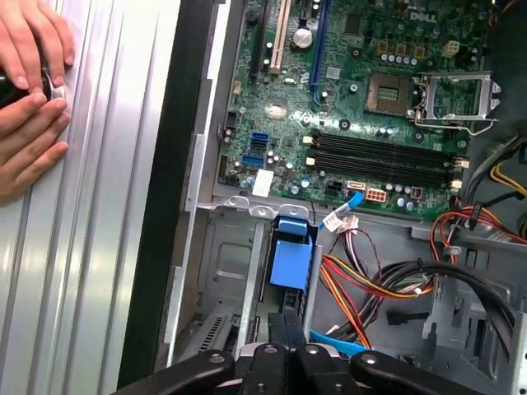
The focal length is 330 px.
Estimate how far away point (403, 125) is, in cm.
32.7
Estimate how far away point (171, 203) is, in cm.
17.9
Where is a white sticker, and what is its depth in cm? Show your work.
Pixel: (264, 177)
Edge pixels: (259, 196), (266, 170)
Size in pixels = √((266 − 259)² + (196 − 170)²) = 27 px
Real size ≈ 2.3 cm
Distance = focal length × real size / size in pixels = 330 × 2.3 / 27 = 28.1 cm
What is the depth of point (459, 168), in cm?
31.3
